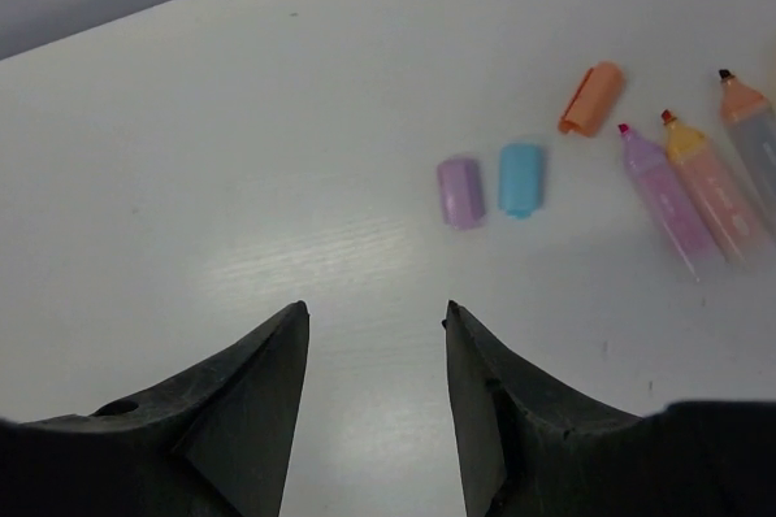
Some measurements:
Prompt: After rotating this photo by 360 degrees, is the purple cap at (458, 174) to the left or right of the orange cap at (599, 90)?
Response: left

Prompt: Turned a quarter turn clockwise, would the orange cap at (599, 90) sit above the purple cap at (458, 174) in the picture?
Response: no

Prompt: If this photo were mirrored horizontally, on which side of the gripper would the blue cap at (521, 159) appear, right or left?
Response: left

